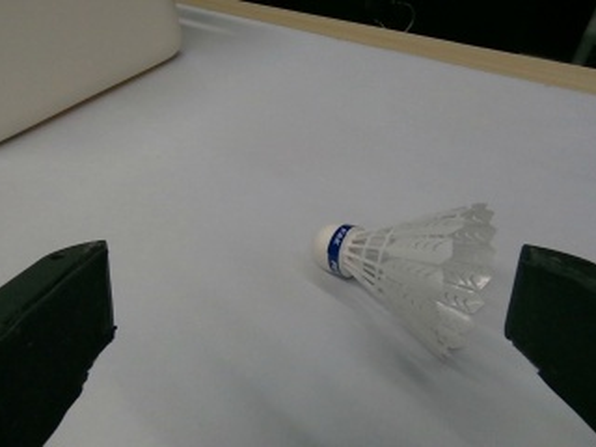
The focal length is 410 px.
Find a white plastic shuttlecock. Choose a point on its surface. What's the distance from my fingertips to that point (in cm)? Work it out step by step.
Where the fingertips would meet: pixel (299, 247), depth ≈ 11.2 cm
White plastic shuttlecock: pixel (418, 261), depth ≈ 15.4 cm
Ahead = object depth - fingertip depth = 15.4 - 11.2 = 4.2 cm
Right of the fingertips ≈ 4.8 cm
Down from the fingertips ≈ 0.8 cm
Total distance = √(ahead² + right² + down²) = √(4.2² + 4.8² + 0.8²) = 6.4 cm
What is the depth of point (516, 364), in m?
0.167
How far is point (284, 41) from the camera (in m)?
0.428
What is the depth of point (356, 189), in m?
0.256
